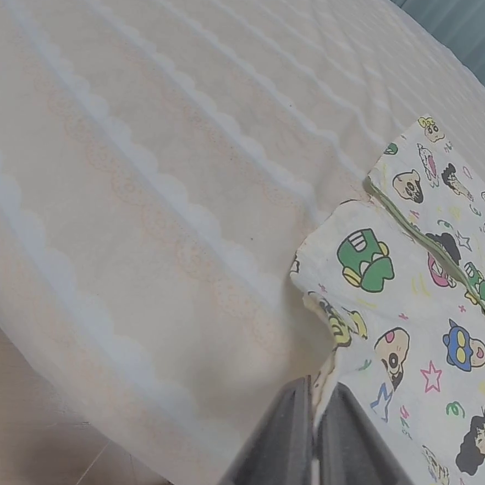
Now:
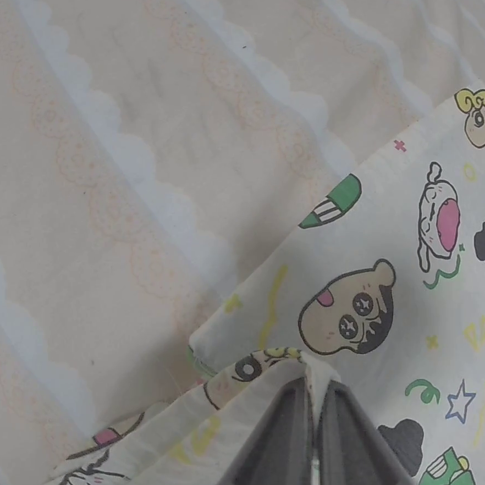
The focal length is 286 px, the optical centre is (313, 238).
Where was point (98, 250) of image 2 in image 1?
[245, 185]
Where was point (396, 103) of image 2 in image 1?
[366, 138]
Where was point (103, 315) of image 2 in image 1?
[254, 216]
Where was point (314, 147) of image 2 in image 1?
[335, 154]
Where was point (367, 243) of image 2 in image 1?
[370, 196]
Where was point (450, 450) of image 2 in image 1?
[449, 320]
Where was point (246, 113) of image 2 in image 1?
[301, 136]
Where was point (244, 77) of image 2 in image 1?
[295, 120]
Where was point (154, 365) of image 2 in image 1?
[286, 242]
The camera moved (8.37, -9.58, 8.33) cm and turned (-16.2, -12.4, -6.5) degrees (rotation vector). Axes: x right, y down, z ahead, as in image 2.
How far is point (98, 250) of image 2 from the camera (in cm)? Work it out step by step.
In image 1: (245, 185)
Lens distortion: too large to triangulate
Estimated depth ≈ 9.4 cm
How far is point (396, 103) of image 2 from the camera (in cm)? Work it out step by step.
In image 1: (366, 138)
Lens distortion: too large to triangulate
Estimated depth ≈ 15.3 cm
